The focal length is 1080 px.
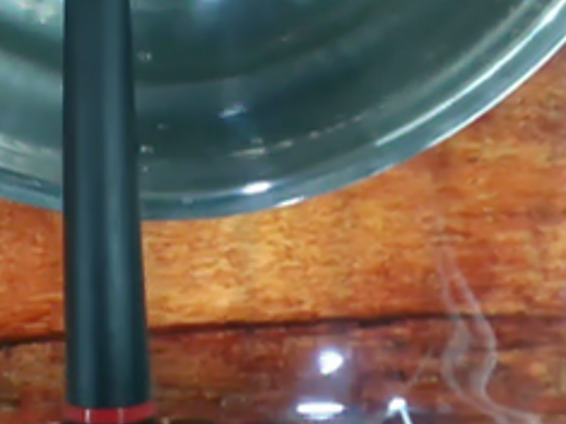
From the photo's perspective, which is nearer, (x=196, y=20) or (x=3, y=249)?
(x=196, y=20)

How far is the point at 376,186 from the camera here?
456 millimetres

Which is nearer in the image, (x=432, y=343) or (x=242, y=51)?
(x=242, y=51)

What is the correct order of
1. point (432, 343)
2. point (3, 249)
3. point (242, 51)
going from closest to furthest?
point (242, 51)
point (3, 249)
point (432, 343)

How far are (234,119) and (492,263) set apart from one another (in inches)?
6.53

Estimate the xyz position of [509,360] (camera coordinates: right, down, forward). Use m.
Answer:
(0.099, 0.066, 0.512)

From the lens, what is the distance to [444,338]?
50.2cm

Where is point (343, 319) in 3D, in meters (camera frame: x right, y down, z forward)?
(0.026, 0.047, 0.491)

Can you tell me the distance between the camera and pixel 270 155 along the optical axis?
0.35 m

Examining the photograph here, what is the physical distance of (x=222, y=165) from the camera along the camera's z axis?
0.35 metres

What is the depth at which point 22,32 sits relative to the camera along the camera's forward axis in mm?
374

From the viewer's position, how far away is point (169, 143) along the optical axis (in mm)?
357

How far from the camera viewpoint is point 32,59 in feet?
1.22

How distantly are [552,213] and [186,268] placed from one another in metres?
0.15

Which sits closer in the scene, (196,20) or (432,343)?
(196,20)

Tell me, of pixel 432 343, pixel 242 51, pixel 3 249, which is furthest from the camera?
pixel 432 343

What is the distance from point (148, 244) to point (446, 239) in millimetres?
126

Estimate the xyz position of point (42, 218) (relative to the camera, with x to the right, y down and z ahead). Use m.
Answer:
(-0.100, 0.003, 0.446)

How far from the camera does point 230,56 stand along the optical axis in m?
0.38

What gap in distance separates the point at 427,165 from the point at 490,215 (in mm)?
38

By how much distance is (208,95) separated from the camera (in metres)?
0.38

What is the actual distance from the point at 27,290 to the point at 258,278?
3.95 inches

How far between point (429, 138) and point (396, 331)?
180 mm
